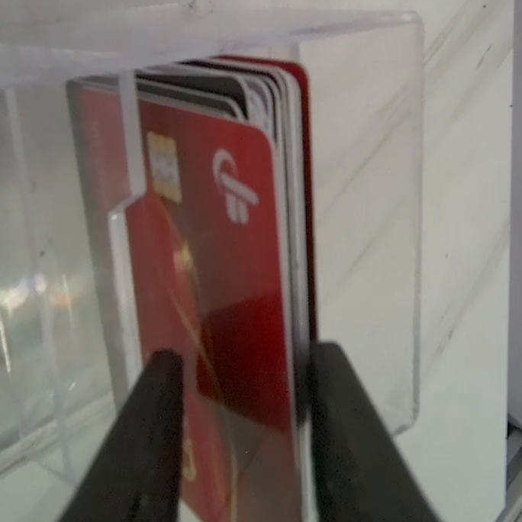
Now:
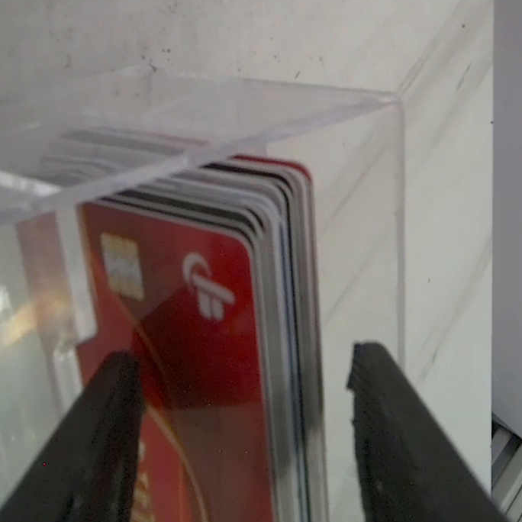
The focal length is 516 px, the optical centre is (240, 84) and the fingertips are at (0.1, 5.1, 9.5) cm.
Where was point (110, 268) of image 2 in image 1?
[154, 168]
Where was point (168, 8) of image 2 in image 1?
out of view
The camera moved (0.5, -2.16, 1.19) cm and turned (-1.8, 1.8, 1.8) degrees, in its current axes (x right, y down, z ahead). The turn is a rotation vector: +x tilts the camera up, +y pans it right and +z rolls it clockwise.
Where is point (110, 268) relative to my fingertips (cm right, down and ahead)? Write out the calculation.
Match in image 1: (154, 168)
Lens distortion: small
Without the rotation = (154, 168) rotated by (1.8, -1.8, -1.8) degrees = (140, 155)
Shift in y = 155 − 268 = -113 px
Pixels from centre = 155 − 84 = 71 px
Depth = (focal length × move down − pixels from centre × move ahead) / shift = (516 × (-2.16) − 71 × 1.19) / (-113) = (-1114.56 − 84.49) / (-113) = -1199.05 / (-113) = 10.6 cm
Right of the camera ≈ -2.7 cm
Down from the camera ≈ 3.5 cm
From the fingertips = (right, down, depth) − fingertips = (-2.7, 3.5, 10.6) − (0.1, 5.1, 9.5) = (-2.8, -1.6, 1.1) cm
Between the fingers? no
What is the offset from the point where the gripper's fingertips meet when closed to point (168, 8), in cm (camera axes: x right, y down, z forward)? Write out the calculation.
Match in image 1: out of view, so can't triangulate
Depth by eye ≈ 14.2 cm
Right of the camera = (x − centre x) × depth / focal length = (168 − 240) × 14.2 / 516 = -2.0 cm
Down from the camera = (y − centre y) × depth / focal length = (8 − 84) × 14.2 / 516 = -2.1 cm
From the fingertips = (right, down, depth) − fingertips = (-2.0, -2.1, 14.2) − (0.1, 5.1, 9.5) = (-2.1, -7.2, 4.7) cm
Between the fingers? no
